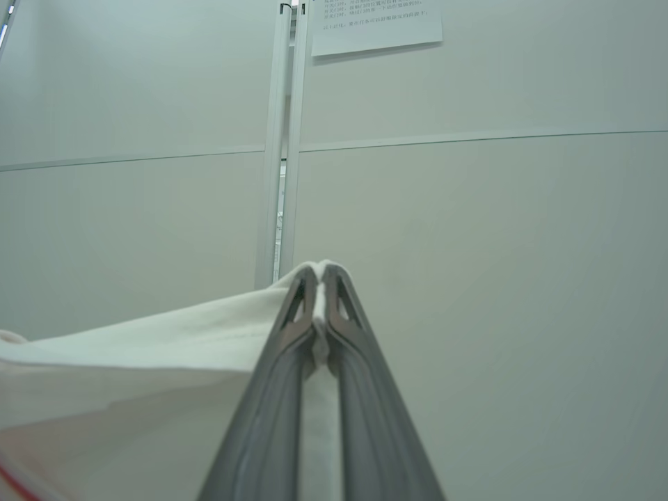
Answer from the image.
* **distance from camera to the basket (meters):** not in frame
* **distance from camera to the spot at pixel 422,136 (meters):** 0.591
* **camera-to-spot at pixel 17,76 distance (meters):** 0.813
